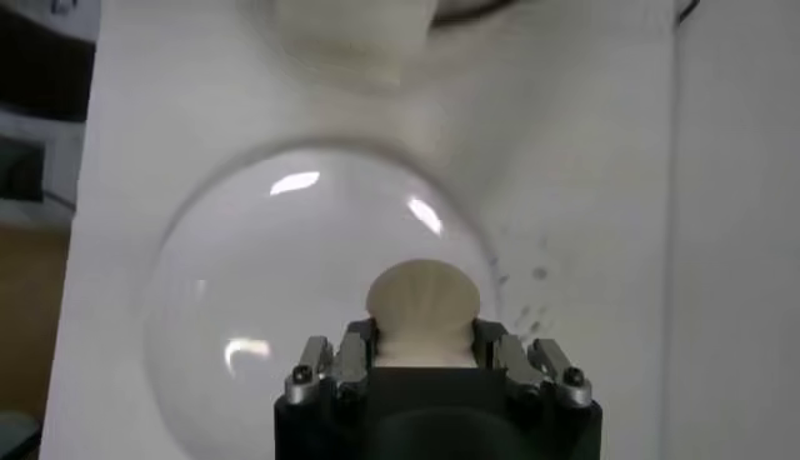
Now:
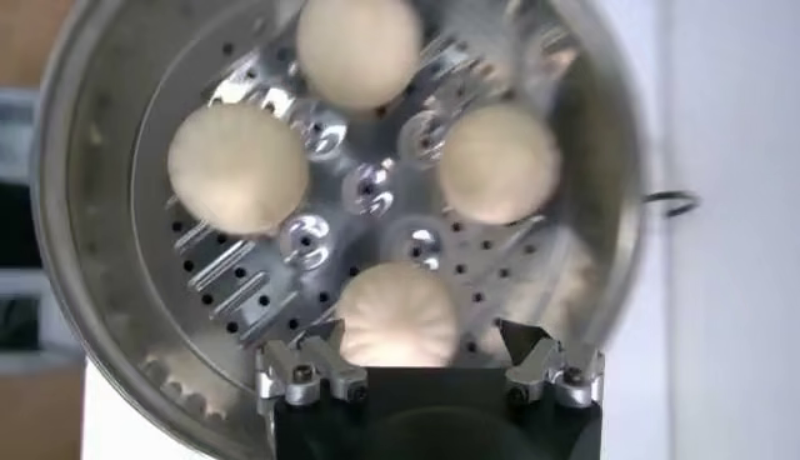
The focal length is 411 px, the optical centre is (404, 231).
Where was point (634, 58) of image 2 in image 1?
out of view
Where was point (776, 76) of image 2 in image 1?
out of view
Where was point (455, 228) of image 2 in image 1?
out of view
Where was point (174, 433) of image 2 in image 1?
out of view
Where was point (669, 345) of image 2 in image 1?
[673, 144]
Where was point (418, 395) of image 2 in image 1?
on the gripper
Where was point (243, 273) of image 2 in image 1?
out of view
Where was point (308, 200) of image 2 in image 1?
out of view
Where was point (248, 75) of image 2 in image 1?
out of view
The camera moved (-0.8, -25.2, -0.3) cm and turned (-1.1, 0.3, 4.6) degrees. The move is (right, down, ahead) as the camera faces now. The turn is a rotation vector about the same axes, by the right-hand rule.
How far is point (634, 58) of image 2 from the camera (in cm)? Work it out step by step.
Same point in image 1: out of view, so can't triangulate
Depth ≈ 46.4 cm
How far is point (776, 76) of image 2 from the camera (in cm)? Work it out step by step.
Same point in image 1: out of view, so can't triangulate
Depth ≈ 43.2 cm
